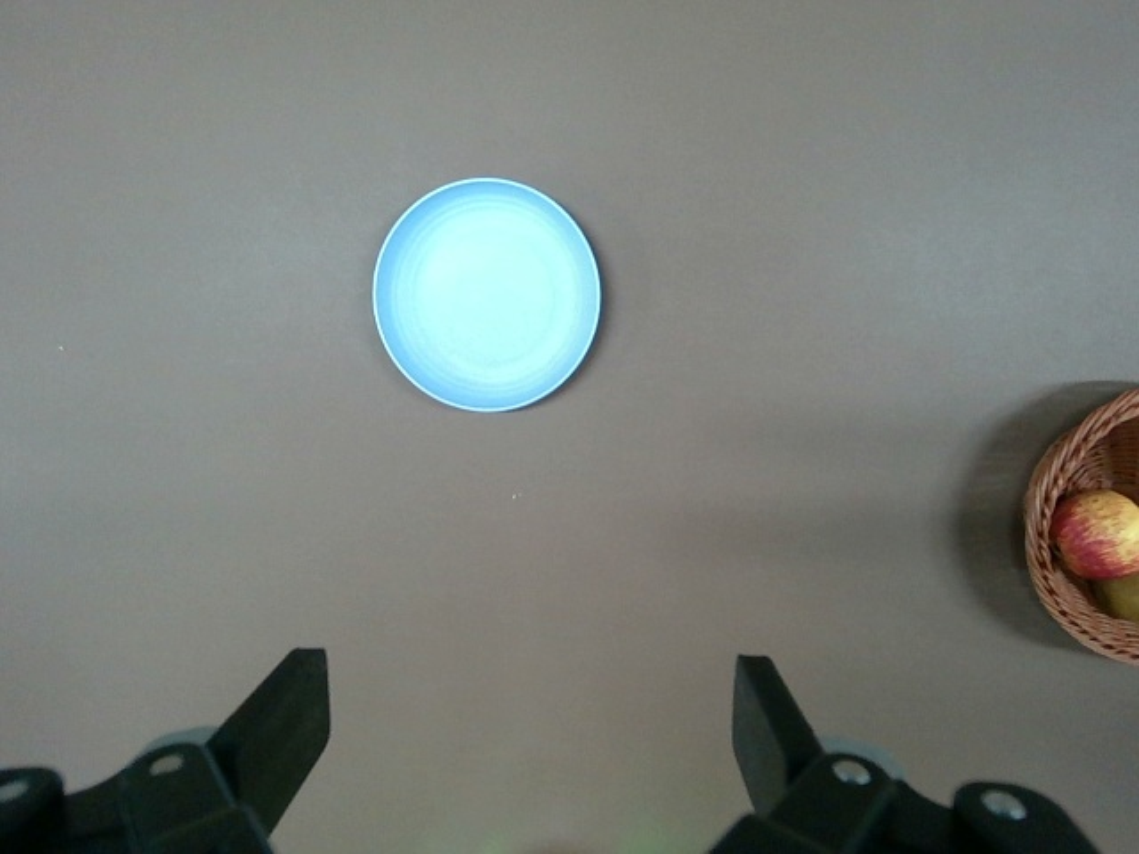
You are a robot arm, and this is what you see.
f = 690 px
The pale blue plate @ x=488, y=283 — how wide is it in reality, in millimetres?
Close to 197 millimetres.
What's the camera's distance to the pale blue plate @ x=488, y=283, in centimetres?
It's about 61.2 centimetres away.
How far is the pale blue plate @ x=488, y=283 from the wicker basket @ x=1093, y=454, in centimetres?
The distance is about 54.8 centimetres.
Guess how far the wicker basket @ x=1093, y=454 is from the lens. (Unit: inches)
About 23.3 inches.
